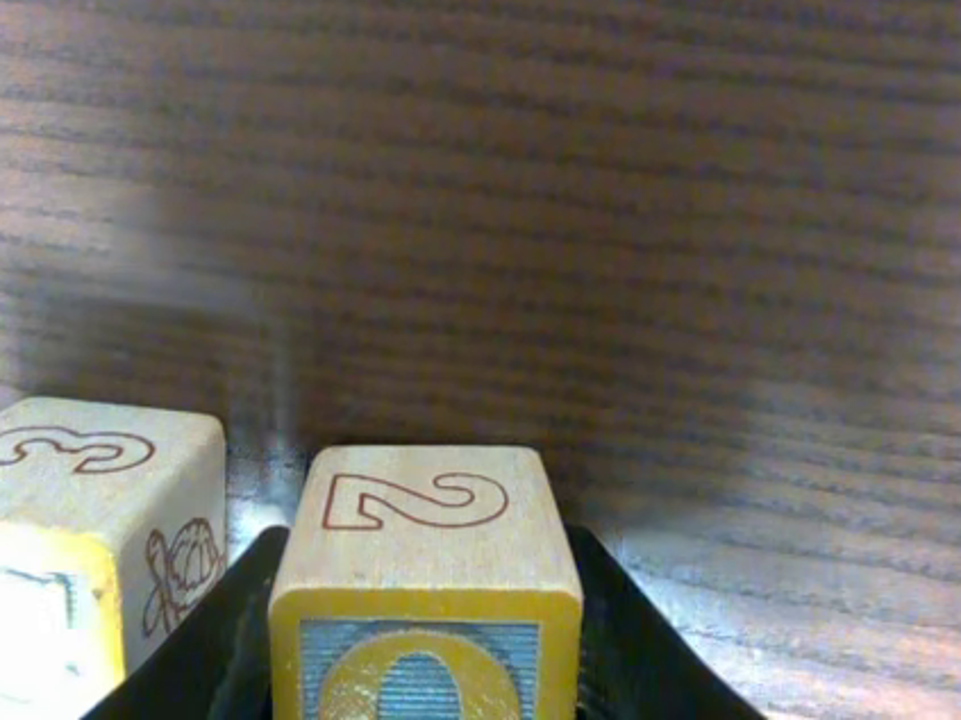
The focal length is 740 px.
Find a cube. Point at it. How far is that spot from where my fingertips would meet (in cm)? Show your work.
Where the fingertips would meet: pixel (402, 573), depth ≈ 9.5 cm
Cube: pixel (428, 584), depth ≈ 7.1 cm
Forward = object depth - fingertip depth = 7.1 - 9.5 = -2.4 cm
Right of the fingertips ≈ 0.3 cm
Down from the fingertips ≈ -0.8 cm
Distance = sqrt(forward^2 + right^2 + down^2) = sqrt((-2.4)^2 + 0.3^2 + (-0.8)^2) = 2.5 cm
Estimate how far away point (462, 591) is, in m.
0.070
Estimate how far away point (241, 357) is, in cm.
9.7
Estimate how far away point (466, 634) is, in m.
0.071
